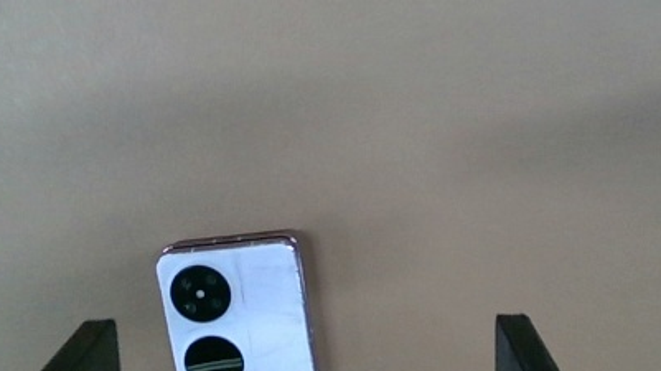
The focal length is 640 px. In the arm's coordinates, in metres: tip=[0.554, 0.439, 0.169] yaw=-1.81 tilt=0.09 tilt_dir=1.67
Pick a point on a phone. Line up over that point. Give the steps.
Phone: pixel (231, 289)
Going straight down, the gripper lands at: (353, 163)
Error right in the picture ~ -0.062 m
Error up in the picture ~ -0.062 m
Picture right, in the arm's axes = (cos(yaw), sin(yaw)) = (cos(-1.81), sin(-1.81)) = (-0.237, -0.972)
Picture up, in the arm's axes = (-sin(yaw), cos(yaw)) = (0.972, -0.237)
Move = error right * picture right + error up * picture up = -0.062 * (-0.237, -0.972) + (-0.062) * (0.972, -0.237) = (-0.046, 0.075) m
New position = tip + move = (0.554, 0.439) + (-0.046, 0.075) = (0.508, 0.514) m
Length of the move = sqrt((-0.046)**2 + 0.075**2) = 0.088 m
Lined up before moving (within 0.02 m)? 0.088 >= 0.02, so no
